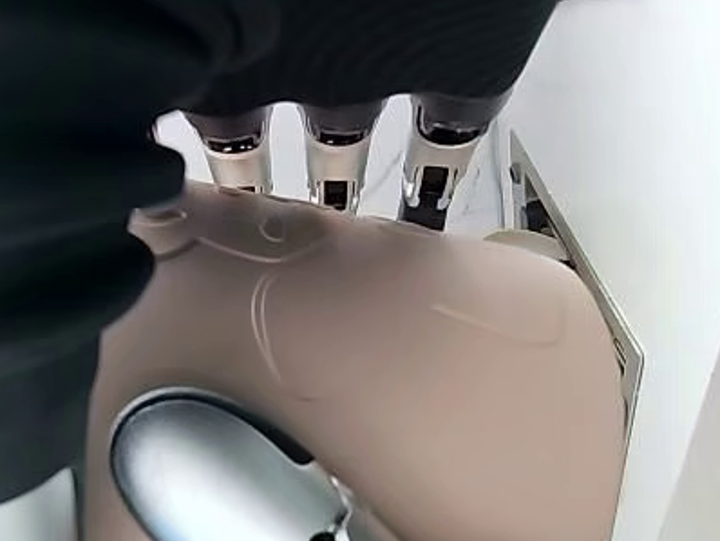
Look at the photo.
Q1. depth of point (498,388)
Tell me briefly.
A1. Somewhere near 5.1in.

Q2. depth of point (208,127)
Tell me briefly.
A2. Somewhere near 4.9in.

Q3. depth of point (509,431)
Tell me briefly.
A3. Somewhere near 5.0in.

